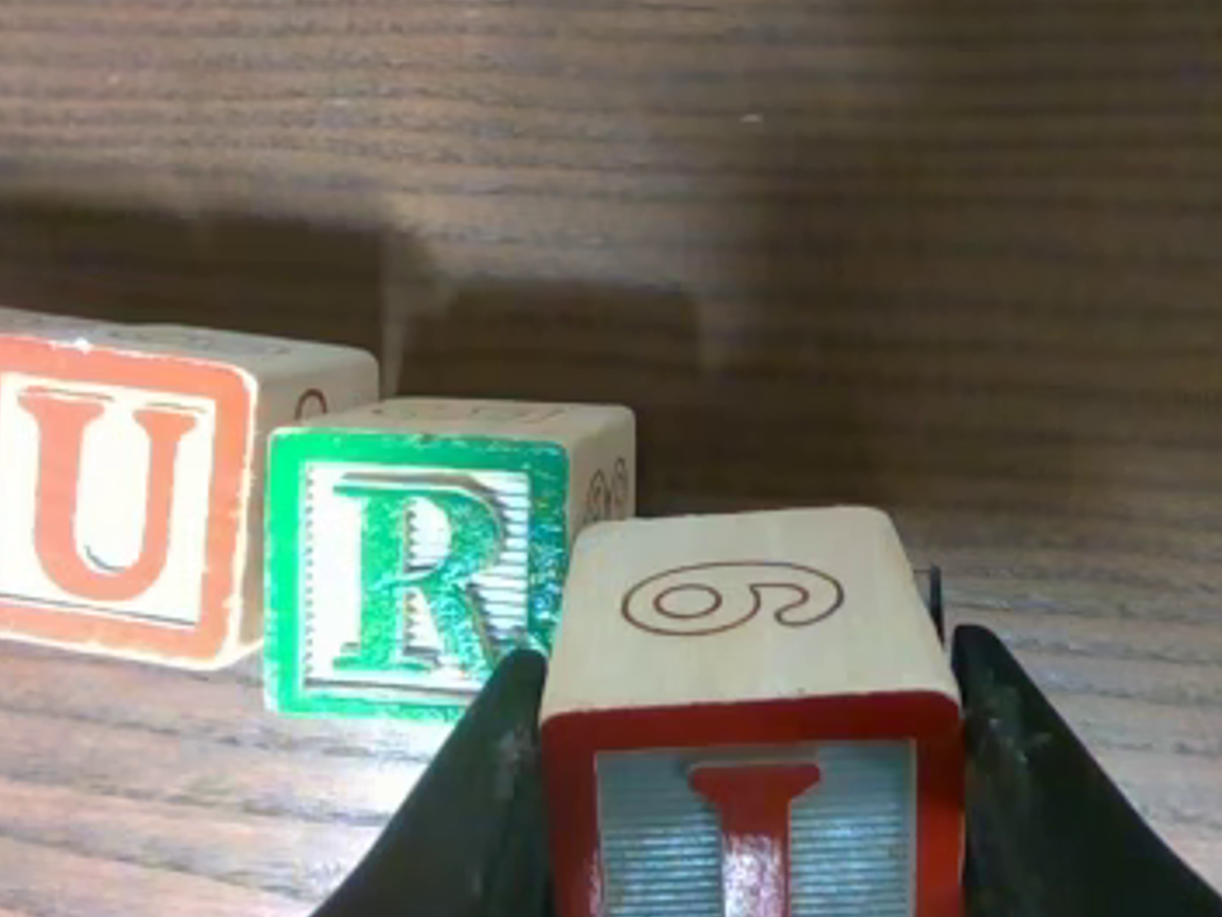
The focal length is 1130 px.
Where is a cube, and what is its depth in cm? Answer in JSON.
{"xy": [755, 762], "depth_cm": 8.0}
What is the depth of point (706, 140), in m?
0.13
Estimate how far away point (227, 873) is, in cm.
14.2
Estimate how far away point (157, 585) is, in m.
0.11
